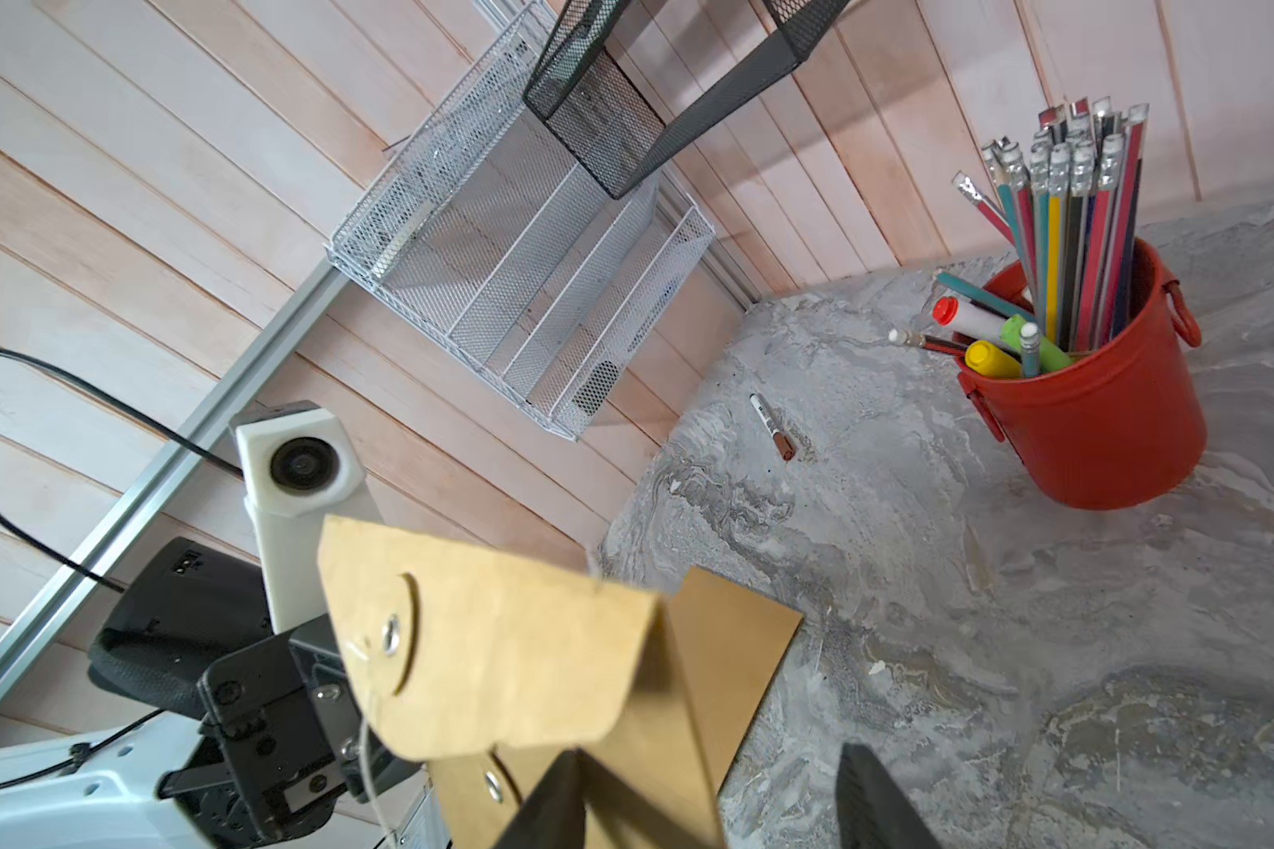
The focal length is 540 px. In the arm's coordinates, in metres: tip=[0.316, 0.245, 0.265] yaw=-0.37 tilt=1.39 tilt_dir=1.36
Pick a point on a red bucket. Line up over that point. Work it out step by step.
Red bucket: pixel (1103, 425)
Where the gripper would land: (720, 779)
Error right in the image ≈ 0.106 m
Error up in the image ≈ 0.189 m
Image right, in the arm's axes = (cos(yaw), sin(yaw)) = (cos(-0.37), sin(-0.37)) = (0.932, -0.362)
Image up, in the arm's axes = (-sin(yaw), cos(yaw)) = (0.362, 0.932)
Move = error right × image right + error up × image up = 0.106 × (0.932, -0.362) + 0.189 × (0.362, 0.932) = (0.167, 0.138) m
Target = tip + move = (0.316, 0.245) + (0.167, 0.138) = (0.483, 0.383) m
Length of the move = √(0.167² + 0.138²) = 0.217 m
Already lined up (within 0.02 m)? 0.217 ≥ 0.02, so no
